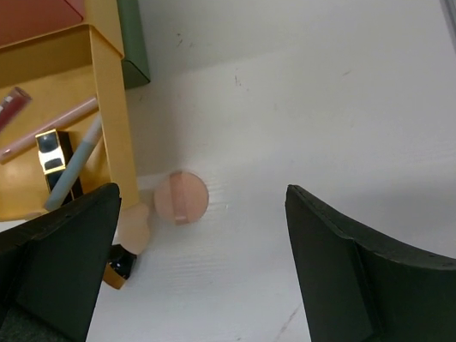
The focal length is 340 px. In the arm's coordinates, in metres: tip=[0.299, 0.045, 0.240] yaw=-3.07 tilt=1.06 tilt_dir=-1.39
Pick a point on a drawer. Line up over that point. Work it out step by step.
Drawer: pixel (68, 66)
Where the gripper would land: (250, 202)
Error right in the picture ≈ -0.171 m
Error up in the picture ≈ 0.132 m
Picture right, in the arm's axes = (cos(yaw), sin(yaw)) = (cos(-3.07), sin(-3.07)) = (-0.997, -0.072)
Picture up, in the arm's axes = (-sin(yaw), cos(yaw)) = (0.072, -0.997)
Move = error right × picture right + error up × picture up = -0.171 × (-0.997, -0.072) + 0.132 × (0.072, -0.997) = (0.180, -0.119) m
New position = tip + move = (0.299, 0.045) + (0.180, -0.119) = (0.479, -0.074) m
Length of the move = √(0.180² + (-0.119)²) = 0.216 m
Lined up before the move (within 0.02 m)? 0.216 ≥ 0.02, so no
